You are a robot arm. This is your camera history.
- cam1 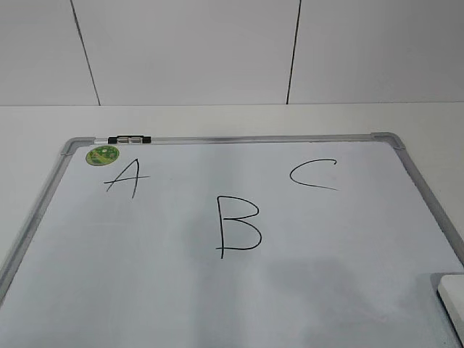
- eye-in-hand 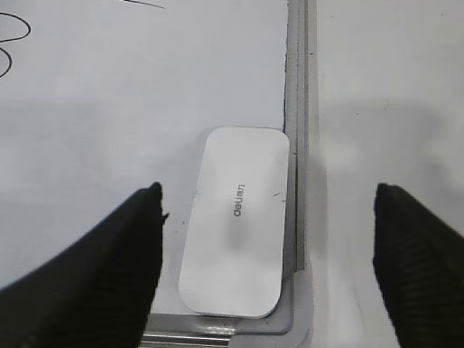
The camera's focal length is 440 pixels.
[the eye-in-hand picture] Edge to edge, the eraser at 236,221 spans 6 cm.
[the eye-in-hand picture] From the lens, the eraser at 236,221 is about 29 cm away.
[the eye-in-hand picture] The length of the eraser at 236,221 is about 13 cm.
